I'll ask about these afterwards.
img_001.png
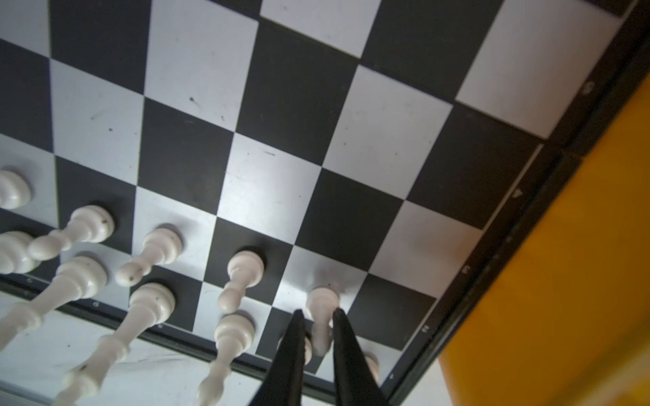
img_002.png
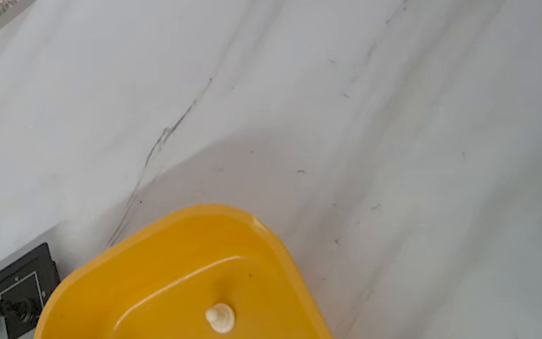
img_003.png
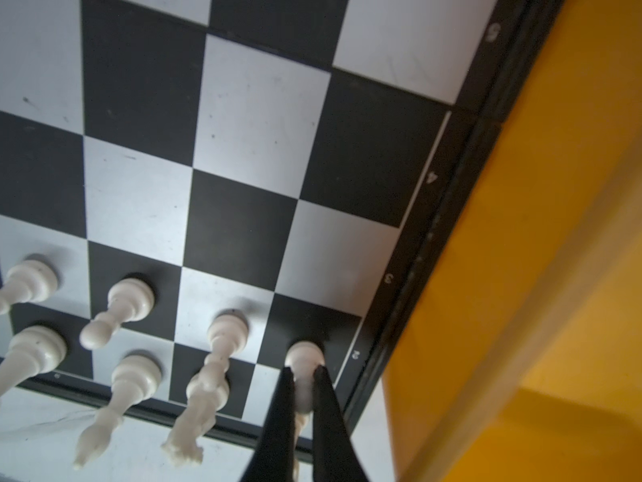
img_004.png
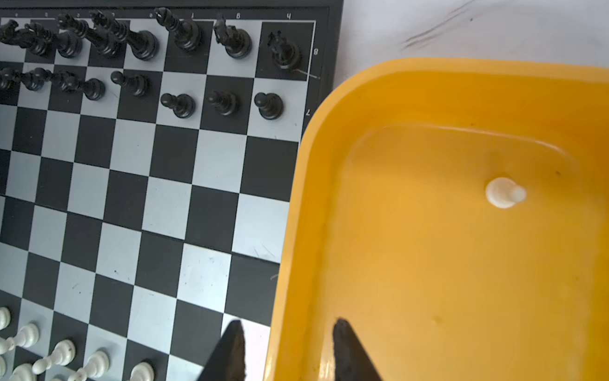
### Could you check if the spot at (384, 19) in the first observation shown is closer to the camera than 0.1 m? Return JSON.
{"value": true}

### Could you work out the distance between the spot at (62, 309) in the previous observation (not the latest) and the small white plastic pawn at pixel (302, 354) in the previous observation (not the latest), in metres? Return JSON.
{"value_m": 0.100}

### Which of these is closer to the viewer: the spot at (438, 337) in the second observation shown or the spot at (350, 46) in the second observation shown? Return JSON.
{"value": "spot at (438, 337) in the second observation shown"}

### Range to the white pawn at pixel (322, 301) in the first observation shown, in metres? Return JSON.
{"value_m": 0.098}

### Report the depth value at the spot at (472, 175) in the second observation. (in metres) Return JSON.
{"value_m": 0.303}

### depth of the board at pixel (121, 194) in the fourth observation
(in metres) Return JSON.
{"value_m": 0.222}

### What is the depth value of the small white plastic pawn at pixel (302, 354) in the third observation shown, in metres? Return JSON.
{"value_m": 0.105}

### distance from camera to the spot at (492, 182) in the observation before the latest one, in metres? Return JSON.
{"value_m": 0.079}

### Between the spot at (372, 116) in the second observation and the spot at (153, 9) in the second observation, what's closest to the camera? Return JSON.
{"value": "spot at (372, 116) in the second observation"}

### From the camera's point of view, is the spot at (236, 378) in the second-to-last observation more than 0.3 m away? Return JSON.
{"value": false}

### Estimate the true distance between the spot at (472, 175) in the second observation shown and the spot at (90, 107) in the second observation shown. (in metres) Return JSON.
{"value_m": 0.269}

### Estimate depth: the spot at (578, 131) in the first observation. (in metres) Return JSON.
{"value_m": 0.079}

